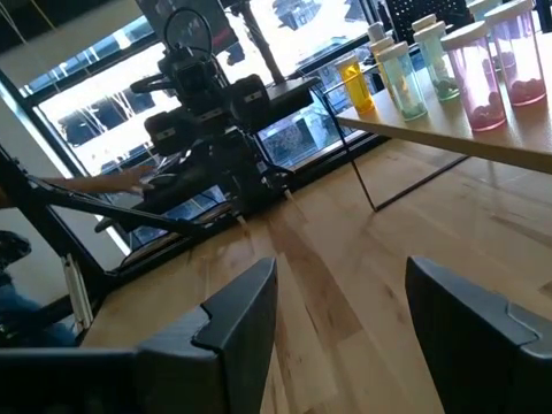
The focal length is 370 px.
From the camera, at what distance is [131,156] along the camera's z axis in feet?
11.799

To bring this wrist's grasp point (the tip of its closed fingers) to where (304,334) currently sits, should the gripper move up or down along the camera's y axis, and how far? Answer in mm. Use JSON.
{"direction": "down", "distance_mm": 110}

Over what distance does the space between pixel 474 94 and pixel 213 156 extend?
55.7 cm

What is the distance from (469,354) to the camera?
0.068m

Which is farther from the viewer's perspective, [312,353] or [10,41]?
[10,41]

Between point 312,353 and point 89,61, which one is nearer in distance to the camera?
point 312,353

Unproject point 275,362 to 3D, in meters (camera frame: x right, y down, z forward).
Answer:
(0.000, 0.151, 0.362)

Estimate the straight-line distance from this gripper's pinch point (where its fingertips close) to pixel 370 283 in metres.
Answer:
0.303

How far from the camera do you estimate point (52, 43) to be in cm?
322.4

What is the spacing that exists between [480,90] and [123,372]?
0.832 ft

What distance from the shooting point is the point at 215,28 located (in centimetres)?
108.4

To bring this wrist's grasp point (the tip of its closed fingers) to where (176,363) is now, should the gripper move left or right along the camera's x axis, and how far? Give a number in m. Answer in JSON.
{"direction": "left", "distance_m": 0.033}

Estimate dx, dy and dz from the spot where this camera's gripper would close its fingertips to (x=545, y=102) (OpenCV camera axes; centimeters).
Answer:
(15.0, -8.5, 11.2)

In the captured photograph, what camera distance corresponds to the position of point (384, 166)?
2.128 ft

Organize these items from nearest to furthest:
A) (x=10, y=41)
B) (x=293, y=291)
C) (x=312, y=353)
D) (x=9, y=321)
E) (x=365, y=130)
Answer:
(x=312, y=353)
(x=365, y=130)
(x=293, y=291)
(x=9, y=321)
(x=10, y=41)

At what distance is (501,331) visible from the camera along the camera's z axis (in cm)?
5.9

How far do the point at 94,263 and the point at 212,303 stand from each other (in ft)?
2.492

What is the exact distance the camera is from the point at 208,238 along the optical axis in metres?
0.762

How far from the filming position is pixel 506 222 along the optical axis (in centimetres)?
36.7

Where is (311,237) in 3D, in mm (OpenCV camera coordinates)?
(53, 45, 552)

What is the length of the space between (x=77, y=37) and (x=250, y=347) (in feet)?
12.584

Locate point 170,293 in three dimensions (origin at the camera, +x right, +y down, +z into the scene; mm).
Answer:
(-168, 140, 620)

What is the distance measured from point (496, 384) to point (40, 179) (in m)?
0.813

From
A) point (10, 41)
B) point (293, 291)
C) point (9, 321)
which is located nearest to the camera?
point (293, 291)

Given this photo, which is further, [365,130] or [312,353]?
[365,130]

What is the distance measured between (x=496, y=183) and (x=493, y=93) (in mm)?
255

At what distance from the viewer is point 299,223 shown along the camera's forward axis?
611mm
